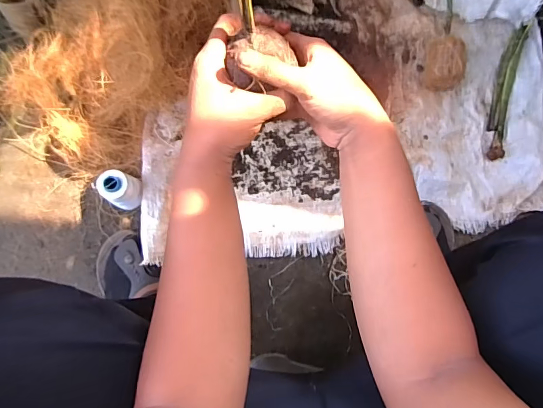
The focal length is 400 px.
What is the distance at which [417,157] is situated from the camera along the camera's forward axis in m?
0.740

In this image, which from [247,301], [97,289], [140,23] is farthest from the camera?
[97,289]

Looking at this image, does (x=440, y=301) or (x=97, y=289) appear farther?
(x=97, y=289)

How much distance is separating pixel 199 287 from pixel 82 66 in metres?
0.515

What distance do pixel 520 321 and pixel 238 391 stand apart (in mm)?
264

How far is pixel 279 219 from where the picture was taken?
2.472ft

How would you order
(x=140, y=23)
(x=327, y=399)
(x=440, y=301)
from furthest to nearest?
(x=140, y=23)
(x=327, y=399)
(x=440, y=301)

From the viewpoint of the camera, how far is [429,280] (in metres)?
0.352

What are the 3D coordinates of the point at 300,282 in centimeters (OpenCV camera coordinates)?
(5.5, 14.6, 75.0)

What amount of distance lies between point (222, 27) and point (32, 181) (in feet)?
1.798

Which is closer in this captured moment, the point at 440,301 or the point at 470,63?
the point at 440,301

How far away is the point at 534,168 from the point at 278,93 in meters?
0.634

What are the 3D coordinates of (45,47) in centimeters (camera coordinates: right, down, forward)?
(-38.1, -26.5, 70.7)

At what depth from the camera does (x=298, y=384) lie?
45.6 centimetres

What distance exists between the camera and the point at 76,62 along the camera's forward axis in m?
0.698

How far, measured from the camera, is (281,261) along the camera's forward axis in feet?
2.482

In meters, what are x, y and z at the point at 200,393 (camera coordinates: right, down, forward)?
(-0.060, 0.162, 0.352)

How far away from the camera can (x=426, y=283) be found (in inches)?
13.81

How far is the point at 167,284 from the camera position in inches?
14.74

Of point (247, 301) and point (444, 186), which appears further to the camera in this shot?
point (444, 186)

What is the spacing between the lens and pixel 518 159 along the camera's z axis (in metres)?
0.771

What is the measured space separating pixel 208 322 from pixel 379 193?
19.3 cm

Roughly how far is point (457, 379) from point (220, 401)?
20.2 centimetres
